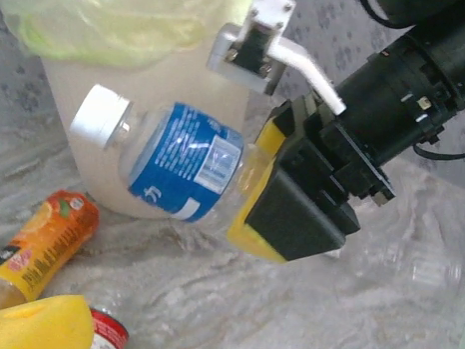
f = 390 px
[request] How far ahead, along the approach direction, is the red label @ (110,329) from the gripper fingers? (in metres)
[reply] Around 0.179 m to go.
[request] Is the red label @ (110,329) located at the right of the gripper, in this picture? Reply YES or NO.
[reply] NO
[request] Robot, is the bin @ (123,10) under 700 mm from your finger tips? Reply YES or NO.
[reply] YES
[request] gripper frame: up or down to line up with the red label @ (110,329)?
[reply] You'd move down.
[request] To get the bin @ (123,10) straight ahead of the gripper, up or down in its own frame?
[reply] Go up.
